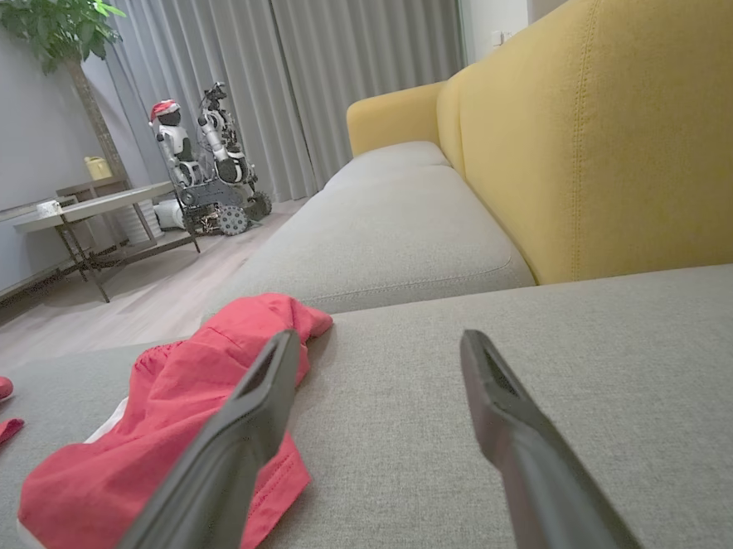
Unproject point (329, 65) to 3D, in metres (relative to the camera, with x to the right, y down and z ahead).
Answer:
(-0.297, -1.683, 3.454)

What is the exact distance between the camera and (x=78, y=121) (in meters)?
3.196

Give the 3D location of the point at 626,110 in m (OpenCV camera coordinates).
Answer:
(0.291, -0.184, 0.463)

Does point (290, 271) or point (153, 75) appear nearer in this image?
point (290, 271)

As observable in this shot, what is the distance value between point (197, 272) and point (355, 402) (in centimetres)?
212.1

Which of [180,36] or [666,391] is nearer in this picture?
[666,391]

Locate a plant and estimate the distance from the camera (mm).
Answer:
[59, 19], 2780 mm

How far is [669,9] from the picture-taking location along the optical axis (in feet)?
1.420

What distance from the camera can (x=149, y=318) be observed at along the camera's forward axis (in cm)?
170.0

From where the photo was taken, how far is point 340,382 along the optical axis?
0.323 m

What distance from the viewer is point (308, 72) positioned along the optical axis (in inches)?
137.41

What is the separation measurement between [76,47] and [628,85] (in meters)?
3.715

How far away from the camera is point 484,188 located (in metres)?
1.081

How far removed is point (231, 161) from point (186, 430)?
296.2 centimetres

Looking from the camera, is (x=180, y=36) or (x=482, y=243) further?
(x=180, y=36)

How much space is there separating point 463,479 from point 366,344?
0.585 ft

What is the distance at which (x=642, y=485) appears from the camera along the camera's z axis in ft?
0.630

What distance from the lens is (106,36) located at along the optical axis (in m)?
2.886
